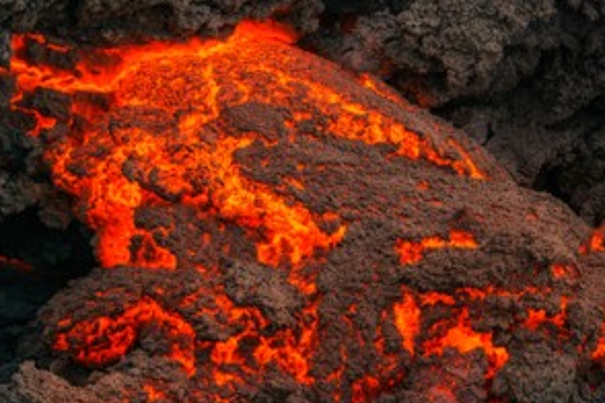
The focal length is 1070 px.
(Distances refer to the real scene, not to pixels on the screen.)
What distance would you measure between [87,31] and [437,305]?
3624mm

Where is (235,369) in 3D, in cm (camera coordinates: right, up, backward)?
(-43, -110, -718)

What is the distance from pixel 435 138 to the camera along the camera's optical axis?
362 inches

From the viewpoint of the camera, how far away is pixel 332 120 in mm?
8795

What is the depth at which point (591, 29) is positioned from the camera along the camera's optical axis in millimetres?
10851

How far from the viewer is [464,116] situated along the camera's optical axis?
10742 millimetres

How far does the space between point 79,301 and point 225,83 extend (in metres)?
2.19

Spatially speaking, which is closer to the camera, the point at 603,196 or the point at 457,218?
the point at 457,218

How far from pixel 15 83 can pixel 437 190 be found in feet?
11.0

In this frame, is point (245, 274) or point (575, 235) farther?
point (575, 235)

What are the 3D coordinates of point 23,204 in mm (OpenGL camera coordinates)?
(-2119, -19, -8526)

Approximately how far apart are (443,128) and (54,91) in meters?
3.38

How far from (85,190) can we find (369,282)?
2.29 m

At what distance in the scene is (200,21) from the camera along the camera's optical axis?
8982 mm

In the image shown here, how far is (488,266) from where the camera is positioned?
24.5 ft

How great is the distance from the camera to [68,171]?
8.33 meters

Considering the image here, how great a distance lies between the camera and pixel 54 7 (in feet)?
27.9

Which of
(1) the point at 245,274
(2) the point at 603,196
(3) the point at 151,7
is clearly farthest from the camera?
(2) the point at 603,196

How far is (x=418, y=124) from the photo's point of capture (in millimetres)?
9260

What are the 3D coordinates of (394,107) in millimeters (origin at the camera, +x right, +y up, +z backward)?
(798, 815, -9296)

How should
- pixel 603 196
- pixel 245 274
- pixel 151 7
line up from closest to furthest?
pixel 245 274, pixel 151 7, pixel 603 196

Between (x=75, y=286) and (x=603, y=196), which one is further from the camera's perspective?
(x=603, y=196)

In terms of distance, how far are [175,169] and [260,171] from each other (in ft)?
2.04
